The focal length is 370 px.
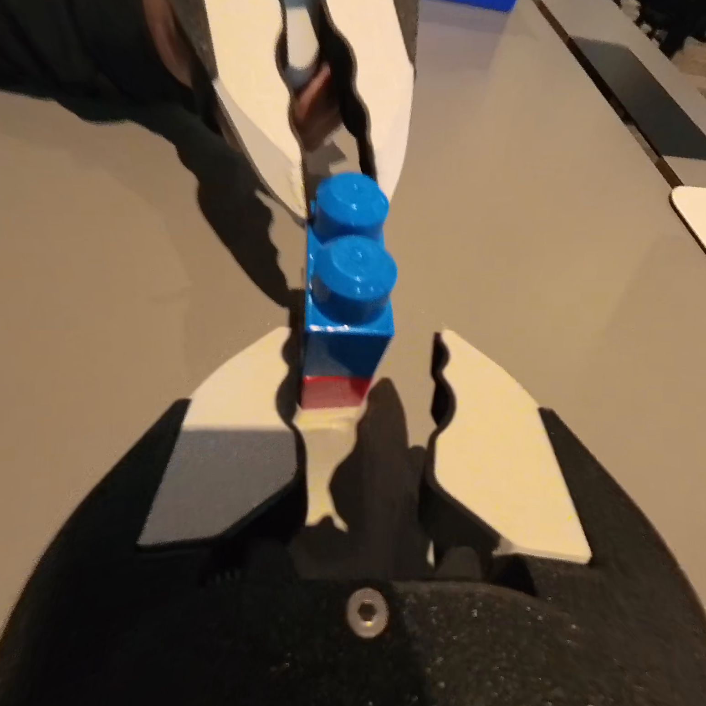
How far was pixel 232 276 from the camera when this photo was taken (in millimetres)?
222

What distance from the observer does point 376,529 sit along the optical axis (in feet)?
0.551

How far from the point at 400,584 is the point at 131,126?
338 millimetres

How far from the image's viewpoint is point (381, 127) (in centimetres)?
14.0

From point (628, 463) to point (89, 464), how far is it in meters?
0.274

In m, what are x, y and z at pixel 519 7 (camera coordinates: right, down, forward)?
(0.238, -0.491, 0.516)

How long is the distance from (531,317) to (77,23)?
34.1cm

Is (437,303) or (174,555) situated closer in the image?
(174,555)

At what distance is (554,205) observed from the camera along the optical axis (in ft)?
1.010

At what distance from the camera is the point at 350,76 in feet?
0.479

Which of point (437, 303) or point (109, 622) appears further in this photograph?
point (437, 303)

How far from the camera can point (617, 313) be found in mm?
258

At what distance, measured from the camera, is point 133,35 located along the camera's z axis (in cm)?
22.9

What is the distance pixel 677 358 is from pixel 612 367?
5.7cm

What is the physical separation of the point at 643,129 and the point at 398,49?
0.422 metres

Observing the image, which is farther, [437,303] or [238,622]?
[437,303]

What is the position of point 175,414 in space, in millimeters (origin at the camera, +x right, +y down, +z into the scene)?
(-41, 14, 86)

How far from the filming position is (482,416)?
84 millimetres

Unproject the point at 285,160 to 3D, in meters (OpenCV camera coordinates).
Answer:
(-0.024, -0.070, 0.135)

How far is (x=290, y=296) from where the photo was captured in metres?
0.222
